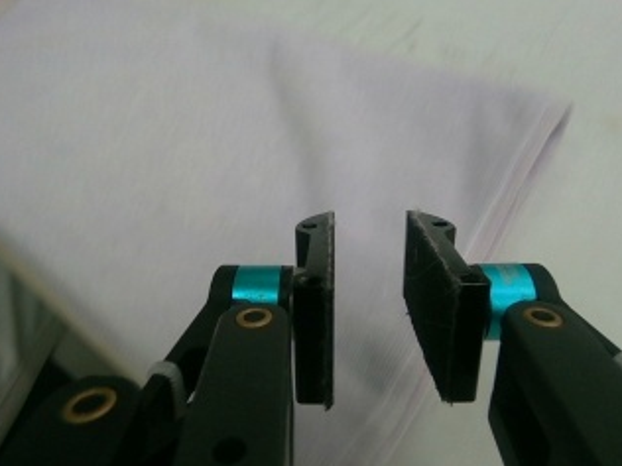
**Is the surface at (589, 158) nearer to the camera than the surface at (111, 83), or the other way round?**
The surface at (589, 158)

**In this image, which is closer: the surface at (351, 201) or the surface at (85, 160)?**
The surface at (351, 201)

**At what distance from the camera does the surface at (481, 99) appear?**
21.6 centimeters

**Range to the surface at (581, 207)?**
16.7 centimeters

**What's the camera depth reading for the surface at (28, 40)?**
32.6 centimeters

